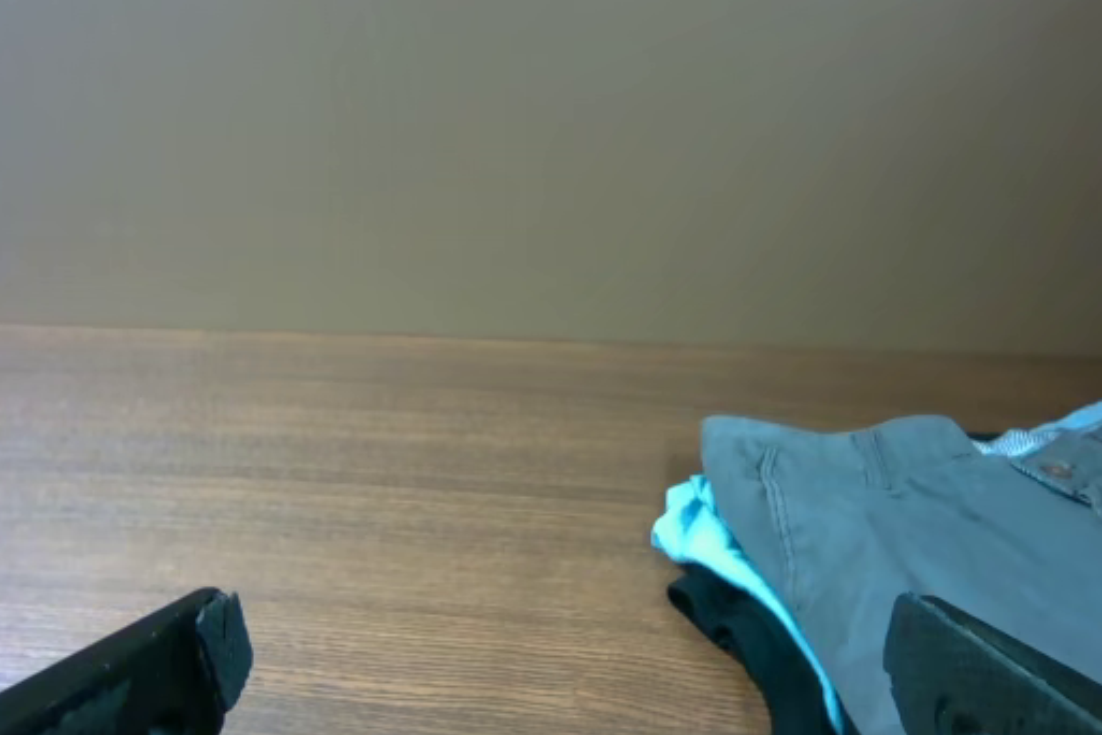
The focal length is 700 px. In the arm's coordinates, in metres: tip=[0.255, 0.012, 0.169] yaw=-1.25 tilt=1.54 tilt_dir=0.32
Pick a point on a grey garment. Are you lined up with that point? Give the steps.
Grey garment: pixel (871, 512)
Spot straight below the gripper: below the picture
Offset right in the picture ~ 0.152 m
Offset up in the picture ~ 0.209 m
Picture right, in the arm's axes = (cos(yaw), sin(yaw)) = (cos(-1.25), sin(-1.25)) = (0.315, -0.949)
Picture up, in the arm's axes = (-sin(yaw), cos(yaw)) = (0.949, 0.315)
Move = offset right * picture right + offset up * picture up = 0.152 * (0.315, -0.949) + 0.209 * (0.949, 0.315) = (0.246, -0.078) m
Goal = tip + move = (0.255, 0.012) + (0.246, -0.078) = (0.501, -0.066) m
Distance to move = sqrt(0.246**2 + (-0.078)**2) = 0.258 m
Lined up (within 0.02 m)? 0.258 >= 0.02, so no
